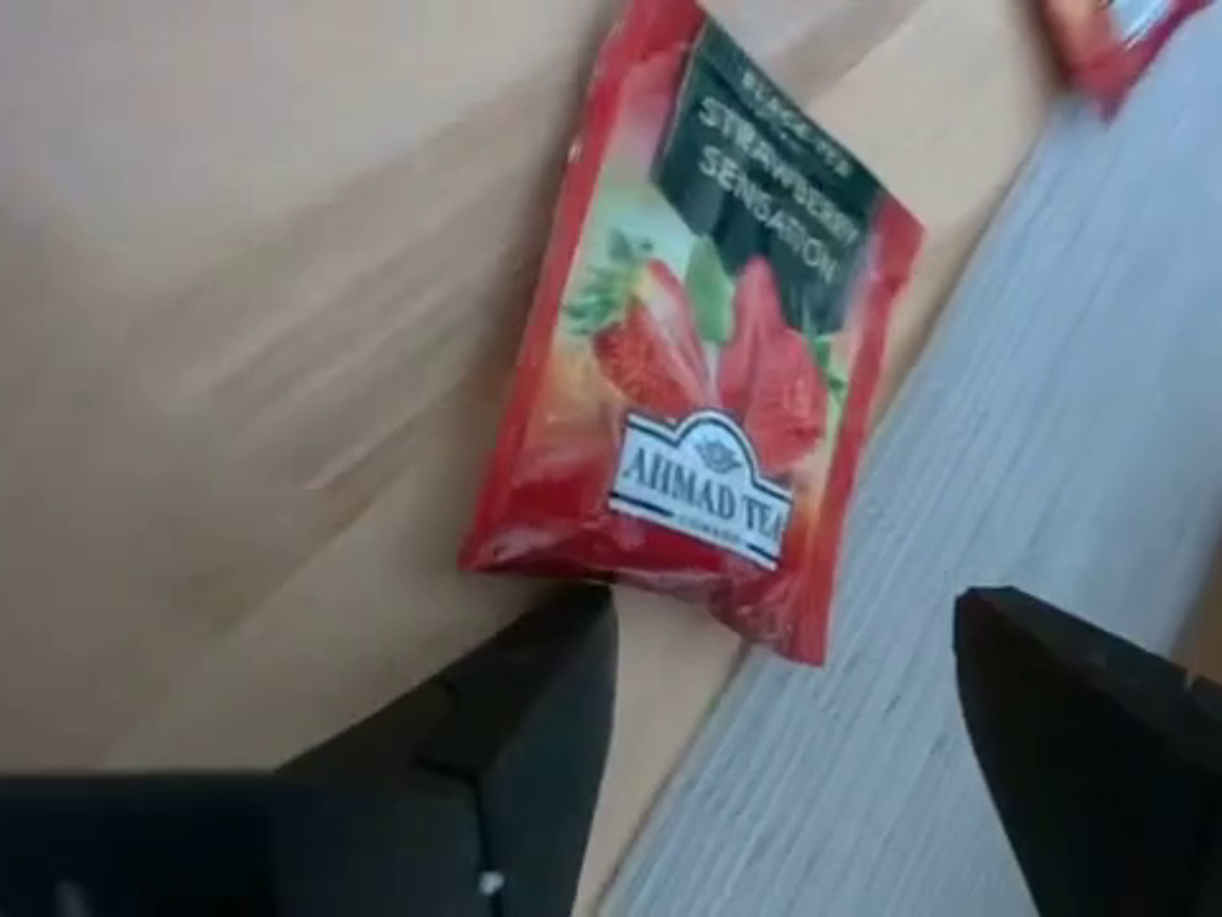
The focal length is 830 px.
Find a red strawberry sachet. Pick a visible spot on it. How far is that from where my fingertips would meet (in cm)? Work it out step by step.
Where the fingertips would meet: pixel (784, 604), depth ≈ 10.9 cm
Red strawberry sachet: pixel (731, 250), depth ≈ 10.5 cm
Ahead = object depth − fingertip depth = 10.5 − 10.9 = -0.4 cm
Right of the fingertips ≈ -0.7 cm
Down from the fingertips ≈ -4.6 cm
Straight-line distance = √(ahead² + right² + down²) = √((-0.4)² + (-0.7)² + (-4.6)²) = 4.7 cm
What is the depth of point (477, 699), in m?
0.069
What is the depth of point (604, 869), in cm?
11.1
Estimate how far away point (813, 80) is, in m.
0.118
